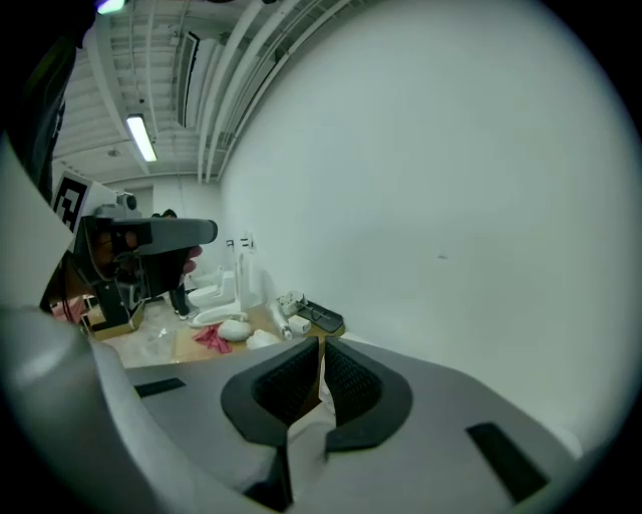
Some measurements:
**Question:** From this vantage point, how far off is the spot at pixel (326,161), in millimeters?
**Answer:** Approximately 698 mm

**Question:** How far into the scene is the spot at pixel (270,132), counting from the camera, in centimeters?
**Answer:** Approximately 107.7 cm

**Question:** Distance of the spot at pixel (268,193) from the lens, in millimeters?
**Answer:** Approximately 1189 mm

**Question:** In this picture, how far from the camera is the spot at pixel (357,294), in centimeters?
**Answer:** Approximately 67.5 cm

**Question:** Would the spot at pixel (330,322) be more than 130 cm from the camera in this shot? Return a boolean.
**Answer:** False

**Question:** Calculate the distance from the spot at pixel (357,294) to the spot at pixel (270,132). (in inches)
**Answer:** Approximately 58.4 in

